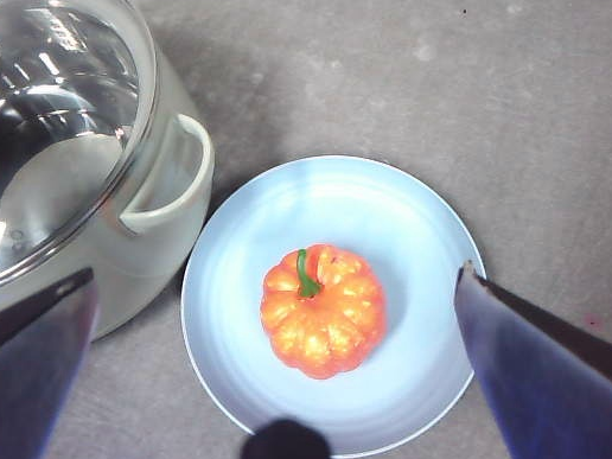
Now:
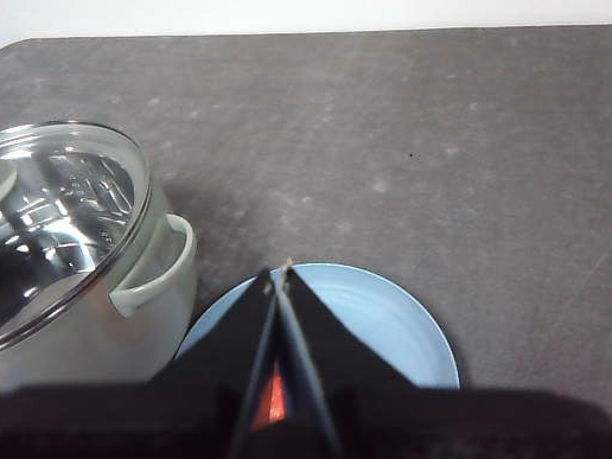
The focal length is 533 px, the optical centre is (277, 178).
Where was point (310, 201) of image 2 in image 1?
[340, 66]
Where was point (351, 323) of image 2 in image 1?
[378, 222]
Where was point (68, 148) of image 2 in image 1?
[51, 2]
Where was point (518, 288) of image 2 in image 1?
[566, 196]
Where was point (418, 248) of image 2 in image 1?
[459, 137]
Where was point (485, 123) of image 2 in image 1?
out of view
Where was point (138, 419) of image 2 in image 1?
on the gripper
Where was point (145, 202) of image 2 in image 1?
[153, 102]
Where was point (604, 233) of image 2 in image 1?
out of view
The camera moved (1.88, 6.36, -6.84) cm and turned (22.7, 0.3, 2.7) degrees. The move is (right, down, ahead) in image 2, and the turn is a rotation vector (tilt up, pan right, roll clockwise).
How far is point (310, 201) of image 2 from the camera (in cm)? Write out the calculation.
Same point in image 1: (340, 66)
Lens distortion: small
Without the rotation = (340, 66) rotated by (-22.7, -0.3, -2.7) degrees = (337, 277)
Disparity in y = 277 − 201 = 76 px
Pixels from centre = 277 − 178 = 99 px
Depth = (focal length × move down − pixels from centre × move ahead) ÷ disparity = (533 × 6.36 − 99 × (-6.84)) ÷ 76 = (3389.88 − (-677.16)) ÷ 76 = 4067.04 ÷ 76 = 53.5 cm
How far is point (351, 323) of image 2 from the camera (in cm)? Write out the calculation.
Same point in image 1: (378, 222)
Lens distortion: small
Without the rotation = (378, 222) rotated by (-22.7, -0.3, -2.7) degrees = (395, 449)
Disparity in y = 449 − 323 = 126 px
Pixels from centre = 449 − 178 = 271 px
Depth = (focal length × move down − pixels from centre × move ahead) ÷ disparity = (533 × 6.36 − 271 × (-6.84)) ÷ 126 = (3389.88 − (-1853.64)) ÷ 126 = 5243.52 ÷ 126 = 41.6 cm
